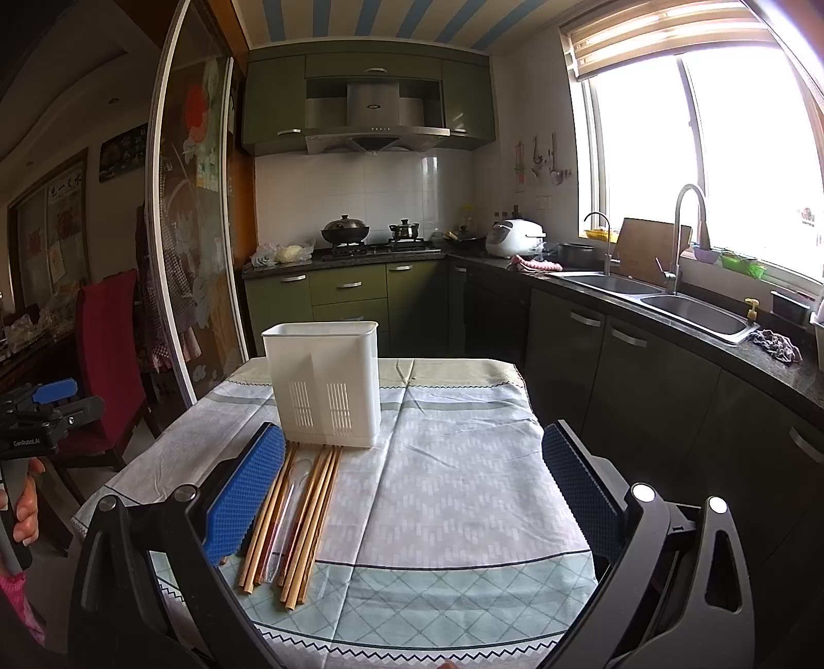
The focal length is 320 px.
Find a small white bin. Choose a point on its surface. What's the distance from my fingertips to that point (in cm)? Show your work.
Where the fingertips would meet: pixel (411, 427), depth ≈ 12.9 cm
Small white bin: pixel (322, 365), depth ≈ 36.7 cm
Forward = object depth - fingertip depth = 36.7 - 12.9 = 23.8 cm
Right of the fingertips ≈ -10.4 cm
Down from the fingertips ≈ -0.6 cm
Distance = √(forward² + right² + down²) = √(23.8² + (-10.4)² + (-0.6)²) = 26.0 cm
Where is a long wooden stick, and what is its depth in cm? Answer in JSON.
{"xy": [315, 540], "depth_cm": 26.2}
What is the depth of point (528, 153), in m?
1.72
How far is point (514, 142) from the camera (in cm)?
182.1
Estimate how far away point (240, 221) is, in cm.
175.8
